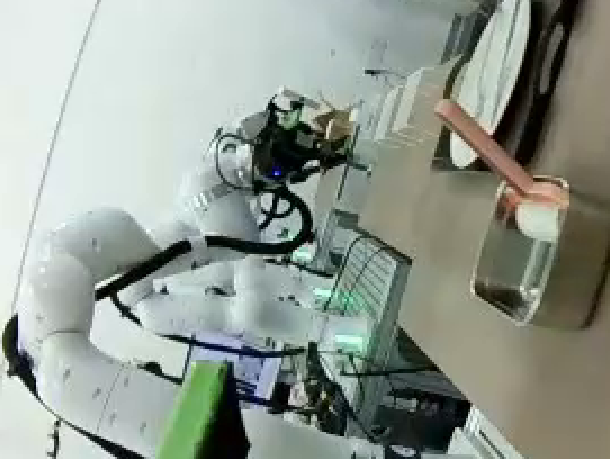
Operator: Give the depth of the spot at (5,291) relative to the camera.
[1] 4.65 metres
[2] 2.18 metres
Robot: [1]
Operator: how far apart the spot at (552,419) and the spot at (5,291)
[1] 2.70 metres
[2] 4.46 metres
[3] 7.39 metres
[4] 12.23 metres
Robot: [2]
Operator: Give an estimate of the distance between the spot at (595,154) and the spot at (374,421).
[1] 3.12 metres
[2] 0.82 metres
[3] 6.06 metres
[4] 1.60 metres
Robot: [4]
Operator: Give the depth of the spot at (595,154) relative to the camera.
[1] 0.72 metres
[2] 1.23 metres
[3] 2.12 metres
Robot: [1]
Operator: What is the depth separation between the spot at (552,419) and the spot at (354,320), the farther of the two?
[1] 3.52 metres
[2] 0.80 metres
[3] 1.68 metres
[4] 0.38 metres
Robot: [3]
Operator: Depth estimate for the spot at (379,255), please.
[1] 1.30 metres
[2] 1.82 metres
[3] 3.58 metres
[4] 2.55 metres
Robot: [4]
Operator: Checking: how far is the spot at (374,421) from my camera right now?
[1] 0.58 metres
[2] 1.41 metres
[3] 2.20 metres
[4] 0.90 metres
Robot: [3]
